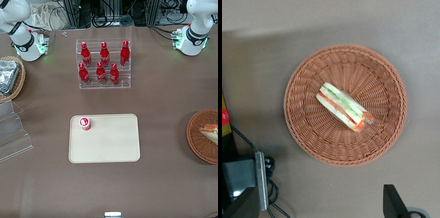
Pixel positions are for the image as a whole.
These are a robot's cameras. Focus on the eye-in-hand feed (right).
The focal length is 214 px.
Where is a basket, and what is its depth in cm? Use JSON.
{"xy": [308, 138], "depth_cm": 54.4}
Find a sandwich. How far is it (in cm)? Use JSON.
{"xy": [345, 107], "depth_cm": 46.2}
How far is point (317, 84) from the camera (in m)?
0.538
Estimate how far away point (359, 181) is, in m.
0.606
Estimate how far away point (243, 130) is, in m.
0.573
